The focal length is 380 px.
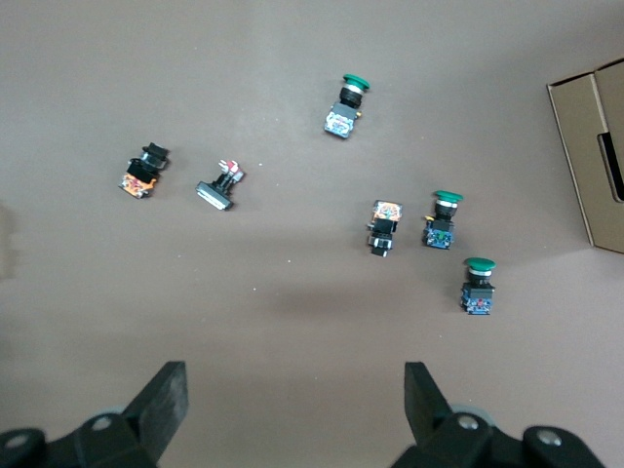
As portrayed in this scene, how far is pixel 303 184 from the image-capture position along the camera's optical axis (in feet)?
1.76

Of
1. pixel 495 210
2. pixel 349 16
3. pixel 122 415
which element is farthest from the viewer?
pixel 495 210

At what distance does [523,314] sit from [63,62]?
75.2 centimetres

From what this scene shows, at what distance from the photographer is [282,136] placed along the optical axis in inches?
20.77

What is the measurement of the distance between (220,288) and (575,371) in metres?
0.56

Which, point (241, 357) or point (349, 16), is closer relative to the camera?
point (349, 16)

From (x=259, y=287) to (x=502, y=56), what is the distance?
467mm

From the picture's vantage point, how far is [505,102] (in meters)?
0.52

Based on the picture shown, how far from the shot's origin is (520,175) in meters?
0.53

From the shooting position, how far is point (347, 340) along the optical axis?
575 mm

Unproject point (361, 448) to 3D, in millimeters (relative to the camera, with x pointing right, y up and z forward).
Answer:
(75, -343, 604)

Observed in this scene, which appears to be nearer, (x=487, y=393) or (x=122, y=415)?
(x=122, y=415)

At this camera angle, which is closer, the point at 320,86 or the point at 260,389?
the point at 320,86

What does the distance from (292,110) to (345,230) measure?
0.18m

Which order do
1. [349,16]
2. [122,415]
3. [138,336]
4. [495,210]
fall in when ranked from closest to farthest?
[122,415]
[349,16]
[495,210]
[138,336]

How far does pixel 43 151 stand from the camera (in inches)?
21.04

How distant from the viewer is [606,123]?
0.44 meters

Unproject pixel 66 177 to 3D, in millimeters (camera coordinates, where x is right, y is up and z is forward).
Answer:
(-358, 83, 540)

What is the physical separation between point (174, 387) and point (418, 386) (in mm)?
88

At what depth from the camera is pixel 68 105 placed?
52.5 cm

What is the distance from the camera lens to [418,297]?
562 mm

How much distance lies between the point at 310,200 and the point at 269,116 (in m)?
0.13

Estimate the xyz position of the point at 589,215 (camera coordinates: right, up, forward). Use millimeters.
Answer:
(386, 27, 525)
